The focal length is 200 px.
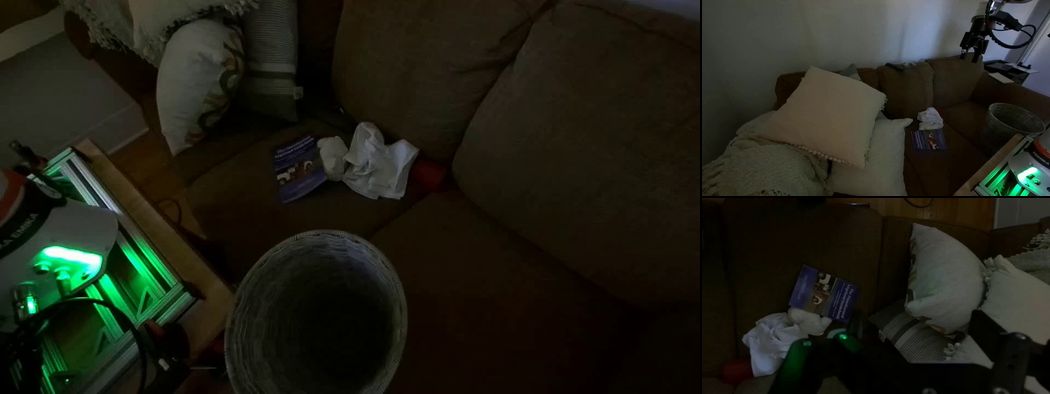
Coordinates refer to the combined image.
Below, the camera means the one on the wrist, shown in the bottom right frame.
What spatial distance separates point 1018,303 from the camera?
1.835ft

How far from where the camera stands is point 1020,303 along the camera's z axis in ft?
1.83

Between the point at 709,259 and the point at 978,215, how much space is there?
1.58 meters

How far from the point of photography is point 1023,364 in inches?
3.37

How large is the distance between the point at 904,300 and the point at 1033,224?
58.9cm

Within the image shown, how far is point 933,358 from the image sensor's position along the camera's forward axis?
0.66 m

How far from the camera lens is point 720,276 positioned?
666 millimetres

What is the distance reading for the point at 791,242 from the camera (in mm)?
704

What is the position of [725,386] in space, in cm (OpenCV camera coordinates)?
(-52.4, 30.8, 69.0)

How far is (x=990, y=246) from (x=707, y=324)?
1.19 m

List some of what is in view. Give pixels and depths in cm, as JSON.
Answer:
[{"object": "striped cushion", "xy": [917, 341], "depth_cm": 72.1}, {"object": "blue booklet", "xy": [824, 293], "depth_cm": 74.7}, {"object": "crumpled white cloth", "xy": [774, 342], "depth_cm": 68.7}, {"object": "pale cushion", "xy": [946, 285], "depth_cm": 60.9}, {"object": "teddy bear", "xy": [809, 321], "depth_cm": 70.7}]

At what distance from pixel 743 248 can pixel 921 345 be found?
69.5 centimetres

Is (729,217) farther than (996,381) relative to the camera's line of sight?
Yes

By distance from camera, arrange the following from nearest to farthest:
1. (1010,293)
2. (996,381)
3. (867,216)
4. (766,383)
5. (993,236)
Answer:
1. (996,381)
2. (1010,293)
3. (766,383)
4. (867,216)
5. (993,236)

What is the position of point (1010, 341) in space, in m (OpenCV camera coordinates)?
(0.075, 0.025, 0.112)

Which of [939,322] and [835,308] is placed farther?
[835,308]

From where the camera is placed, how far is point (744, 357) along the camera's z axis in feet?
2.41

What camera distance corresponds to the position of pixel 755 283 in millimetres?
698
